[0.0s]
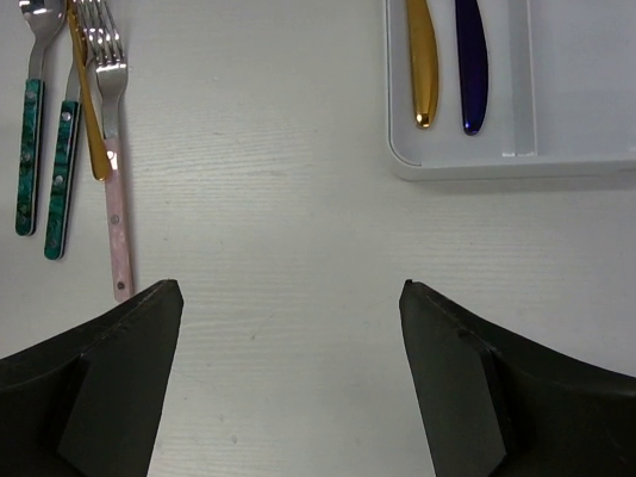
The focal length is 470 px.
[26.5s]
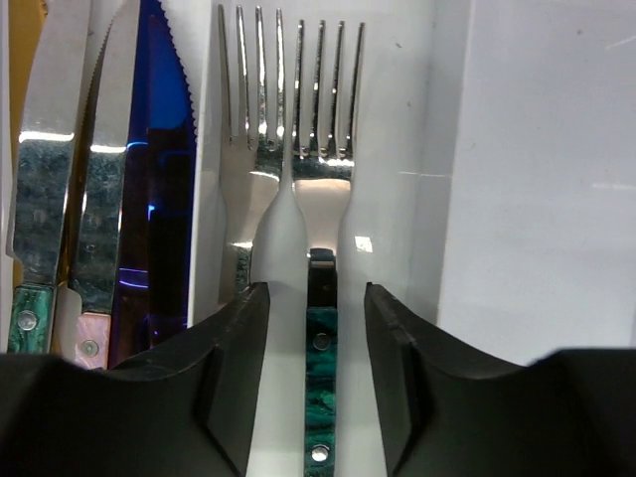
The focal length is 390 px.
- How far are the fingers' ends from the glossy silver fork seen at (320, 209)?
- 3.1 centimeters
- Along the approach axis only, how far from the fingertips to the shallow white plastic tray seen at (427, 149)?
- 4.2 centimeters
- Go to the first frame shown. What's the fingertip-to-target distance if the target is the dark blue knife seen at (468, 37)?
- 23.1 centimeters
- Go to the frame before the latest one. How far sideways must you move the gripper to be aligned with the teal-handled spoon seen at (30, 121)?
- 18.9 centimeters left
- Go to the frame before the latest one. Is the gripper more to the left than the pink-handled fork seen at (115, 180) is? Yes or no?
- no
